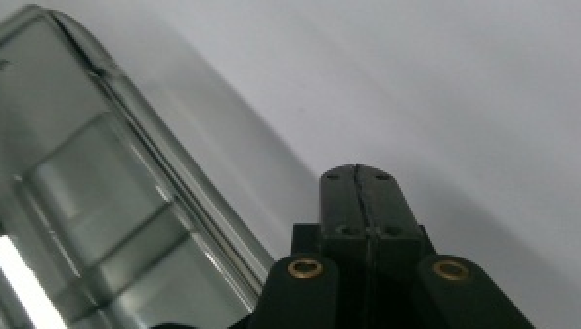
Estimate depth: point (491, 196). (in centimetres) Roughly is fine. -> Estimated at 13 cm.
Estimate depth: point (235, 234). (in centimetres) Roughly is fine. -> Estimated at 13 cm.
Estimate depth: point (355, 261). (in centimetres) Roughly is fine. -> Estimated at 8 cm.
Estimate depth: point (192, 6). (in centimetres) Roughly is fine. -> Estimated at 18 cm.
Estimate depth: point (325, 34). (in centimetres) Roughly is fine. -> Estimated at 16 cm.
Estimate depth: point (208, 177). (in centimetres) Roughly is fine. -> Estimated at 15 cm.
